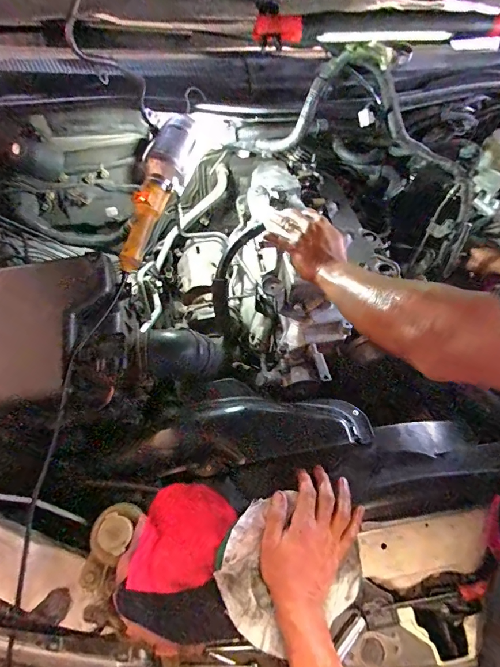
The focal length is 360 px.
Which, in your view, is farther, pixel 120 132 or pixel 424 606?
pixel 120 132

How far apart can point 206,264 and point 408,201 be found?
0.518 metres

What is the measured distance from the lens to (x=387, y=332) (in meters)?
0.380

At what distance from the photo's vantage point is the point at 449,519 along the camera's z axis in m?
0.504

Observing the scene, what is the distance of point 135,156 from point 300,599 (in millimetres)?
893

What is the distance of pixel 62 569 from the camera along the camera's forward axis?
45.6 centimetres

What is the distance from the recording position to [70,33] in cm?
49.1

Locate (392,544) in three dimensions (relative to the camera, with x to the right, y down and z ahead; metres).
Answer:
(0.194, 0.287, 0.496)

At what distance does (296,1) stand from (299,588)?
0.814 m

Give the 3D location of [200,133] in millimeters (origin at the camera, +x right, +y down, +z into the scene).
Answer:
(-89, -363, 660)

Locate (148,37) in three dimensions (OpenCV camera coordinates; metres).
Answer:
(-0.192, -0.563, 0.692)

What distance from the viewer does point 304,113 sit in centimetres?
67.6

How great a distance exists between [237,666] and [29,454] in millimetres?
385

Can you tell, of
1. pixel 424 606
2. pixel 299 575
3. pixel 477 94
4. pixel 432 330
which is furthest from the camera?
pixel 477 94

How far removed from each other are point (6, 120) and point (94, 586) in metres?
0.840

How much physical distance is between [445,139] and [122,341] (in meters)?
0.748

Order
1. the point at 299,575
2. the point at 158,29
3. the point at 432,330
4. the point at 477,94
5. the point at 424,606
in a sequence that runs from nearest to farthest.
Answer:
the point at 432,330 → the point at 299,575 → the point at 424,606 → the point at 158,29 → the point at 477,94

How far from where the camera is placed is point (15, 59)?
841mm

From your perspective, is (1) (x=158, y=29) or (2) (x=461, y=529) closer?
(2) (x=461, y=529)

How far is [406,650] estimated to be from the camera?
0.461m

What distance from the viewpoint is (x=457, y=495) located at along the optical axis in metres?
0.503

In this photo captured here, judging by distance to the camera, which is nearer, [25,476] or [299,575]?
[299,575]

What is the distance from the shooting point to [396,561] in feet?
1.608
